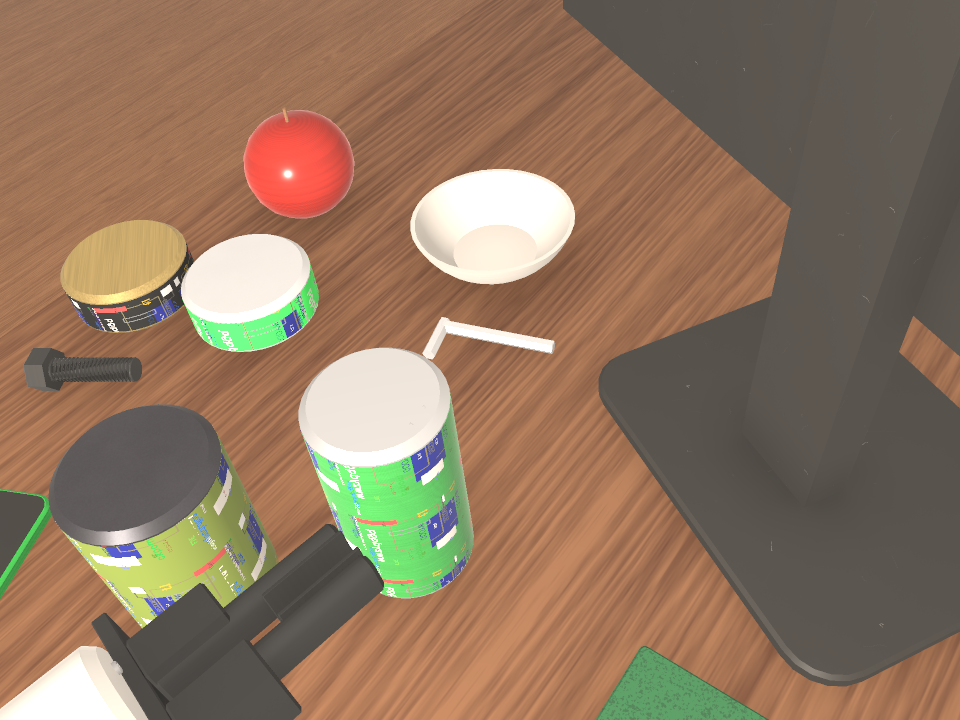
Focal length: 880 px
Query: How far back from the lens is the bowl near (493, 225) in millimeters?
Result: 633 mm
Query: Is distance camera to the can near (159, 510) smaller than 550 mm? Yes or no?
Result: yes
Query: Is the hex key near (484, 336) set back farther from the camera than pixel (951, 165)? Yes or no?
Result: yes
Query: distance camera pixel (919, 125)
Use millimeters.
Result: 290 mm
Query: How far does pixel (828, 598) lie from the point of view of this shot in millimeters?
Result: 416 mm
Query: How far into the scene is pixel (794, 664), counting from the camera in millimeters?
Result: 399 mm
